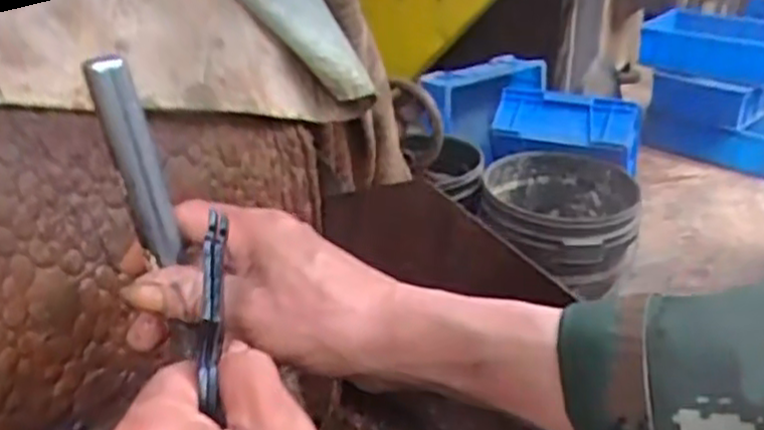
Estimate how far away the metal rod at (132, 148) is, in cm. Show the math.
Edges: (102, 57), (172, 264)
Actual size: about 10.0 cm
Apparent size = sqrt((172 - 102)^2 + (264 - 57)^2) = 219 px
Focal length: about 760 px
Distance = focal length * actual size / apparent size = 760 * 10.0 / 219 = 34.7 cm
